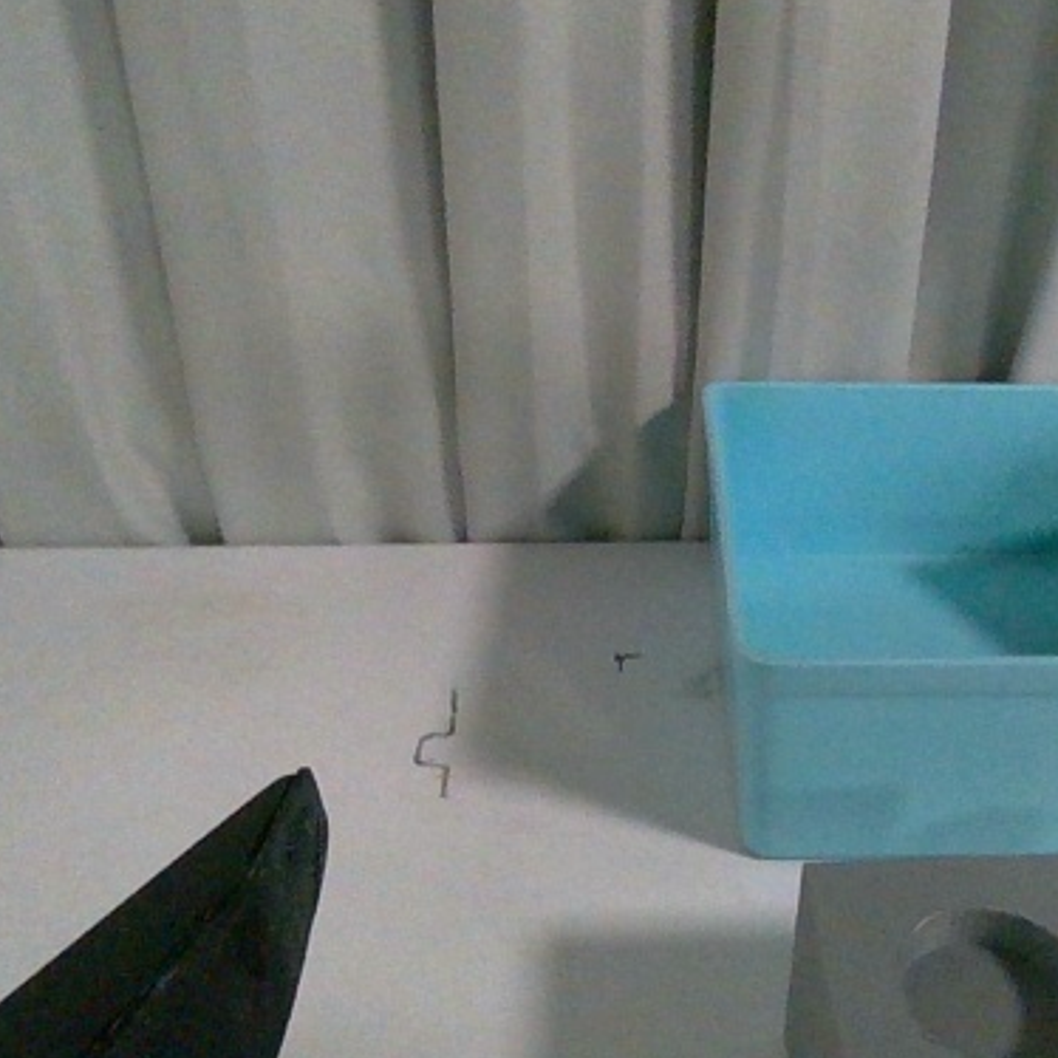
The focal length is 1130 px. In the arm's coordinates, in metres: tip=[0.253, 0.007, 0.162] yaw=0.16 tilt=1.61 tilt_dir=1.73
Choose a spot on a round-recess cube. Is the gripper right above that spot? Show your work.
Round-recess cube: pixel (985, 1025)
Going straight down, the gripper lands: below the picture
Offset right in the picture ~ 0.086 m
Offset up in the picture ~ 0.127 m
Picture right, in the arm's axes = (cos(yaw), sin(yaw)) = (cos(0.16), sin(0.16)) = (0.987, 0.159)
Picture up, in the arm's axes = (-sin(yaw), cos(yaw)) = (-0.159, 0.987)
Move = offset right * picture right + offset up * picture up = 0.086 * (0.987, 0.159) + 0.127 * (-0.159, 0.987) = (0.065, 0.139) m
New position = tip + move = (0.253, 0.007) + (0.065, 0.139) = (0.318, 0.146) m
Distance to move = sqrt(0.065**2 + 0.139**2) = 0.153 m
Lined up (within 0.02 m)? 0.153 >= 0.02, so no
